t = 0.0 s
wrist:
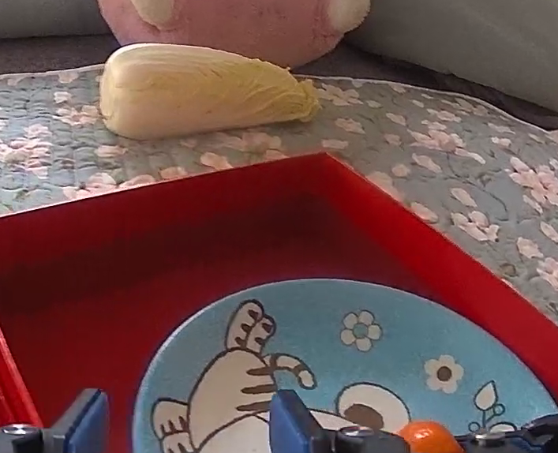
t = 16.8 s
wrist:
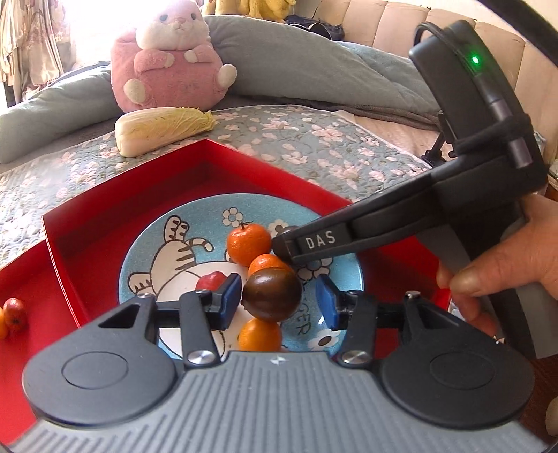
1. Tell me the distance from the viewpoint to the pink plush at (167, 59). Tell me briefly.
Approximately 47.8 cm.
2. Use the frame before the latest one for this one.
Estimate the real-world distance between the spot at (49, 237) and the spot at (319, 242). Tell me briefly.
Roughly 17.5 cm in a straight line.
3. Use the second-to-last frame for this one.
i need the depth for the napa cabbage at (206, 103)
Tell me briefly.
Roughly 49.4 cm from the viewpoint.
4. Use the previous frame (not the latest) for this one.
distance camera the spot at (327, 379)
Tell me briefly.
Looks like 29.2 cm.
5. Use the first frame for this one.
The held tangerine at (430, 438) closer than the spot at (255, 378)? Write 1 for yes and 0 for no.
1
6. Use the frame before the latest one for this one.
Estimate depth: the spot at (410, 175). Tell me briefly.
The depth is 51.4 cm.
